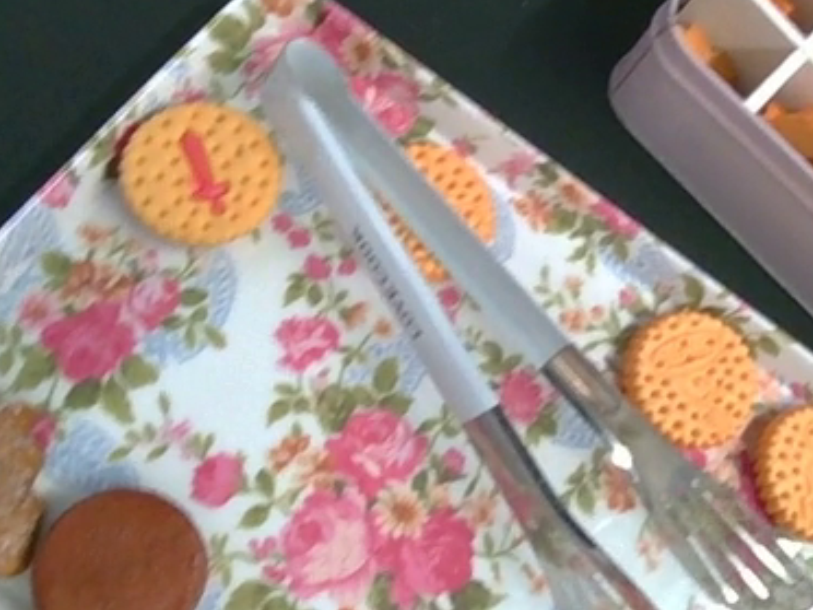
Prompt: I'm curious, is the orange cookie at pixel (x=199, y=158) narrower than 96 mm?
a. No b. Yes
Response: b

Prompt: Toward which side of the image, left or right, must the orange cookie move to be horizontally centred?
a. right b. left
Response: a

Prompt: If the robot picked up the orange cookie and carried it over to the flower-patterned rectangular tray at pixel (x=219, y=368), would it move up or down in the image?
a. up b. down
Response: b

